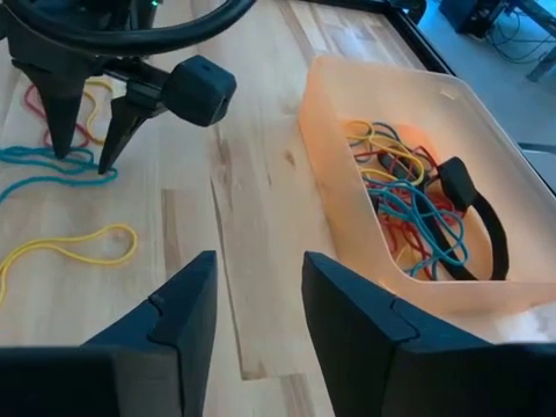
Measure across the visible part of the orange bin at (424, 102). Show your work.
Real size ≈ 28.0 cm
Edge pixels: (315, 59), (512, 311)
Size in the image = √((512 - 315)² + (311 - 59)²) = 320 px
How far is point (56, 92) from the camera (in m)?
0.274
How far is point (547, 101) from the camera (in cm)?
263.2
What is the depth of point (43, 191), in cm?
28.9
